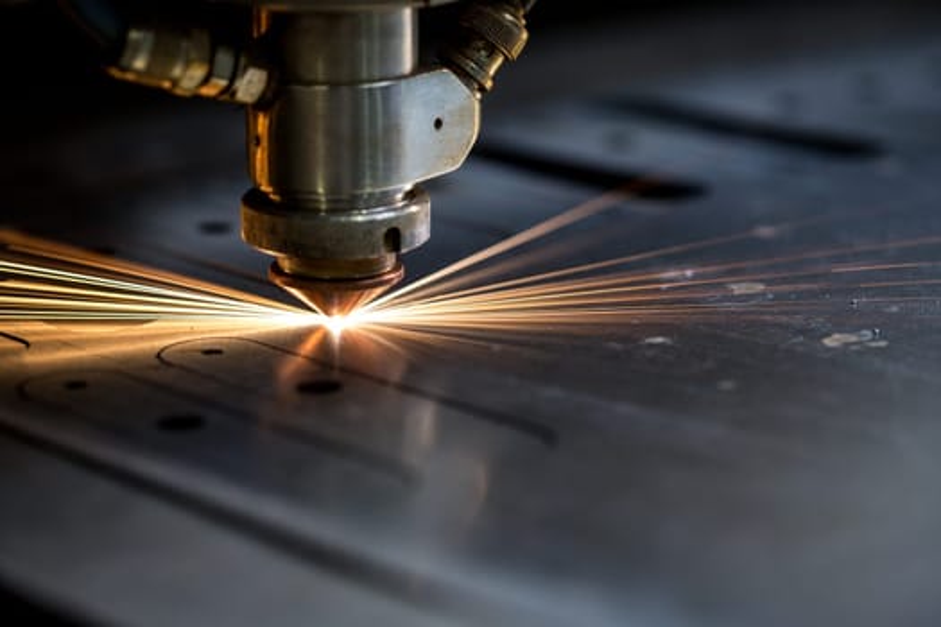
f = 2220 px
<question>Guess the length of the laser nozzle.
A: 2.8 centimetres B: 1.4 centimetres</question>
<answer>A: 2.8 centimetres</answer>
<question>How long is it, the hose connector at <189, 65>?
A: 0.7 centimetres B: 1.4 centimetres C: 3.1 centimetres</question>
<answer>C: 3.1 centimetres</answer>
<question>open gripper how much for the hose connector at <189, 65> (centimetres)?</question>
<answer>1.4 centimetres</answer>
